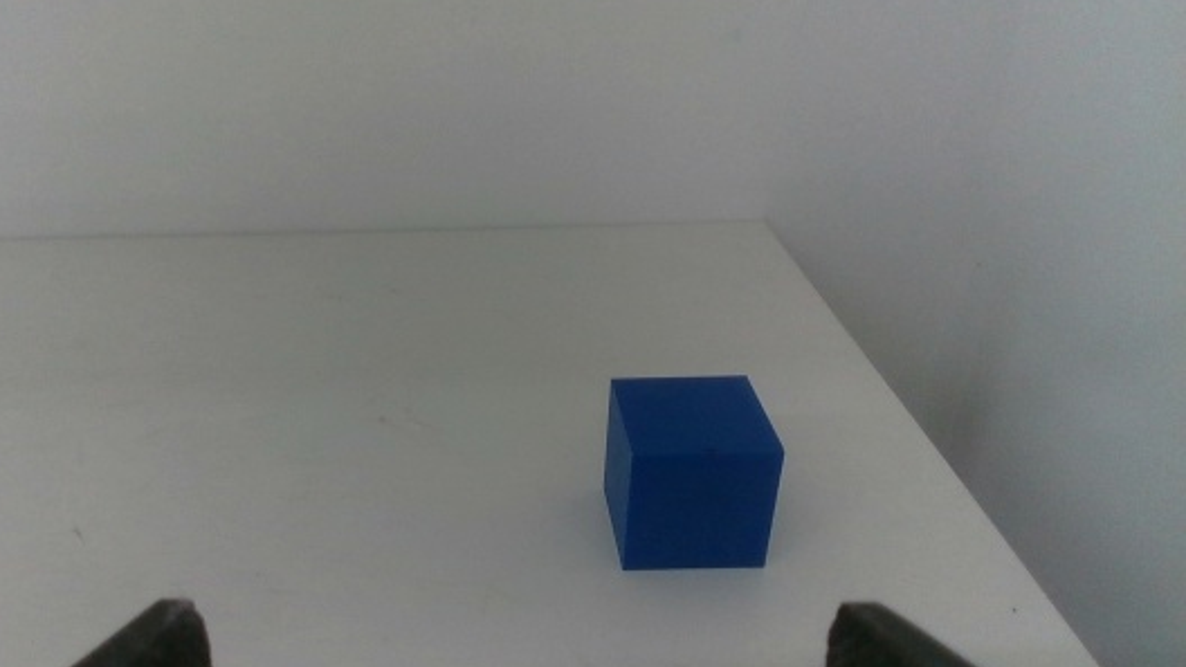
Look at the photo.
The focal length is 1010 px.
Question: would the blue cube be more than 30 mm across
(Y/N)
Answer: Y

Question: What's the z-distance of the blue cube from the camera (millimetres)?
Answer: ~341 mm

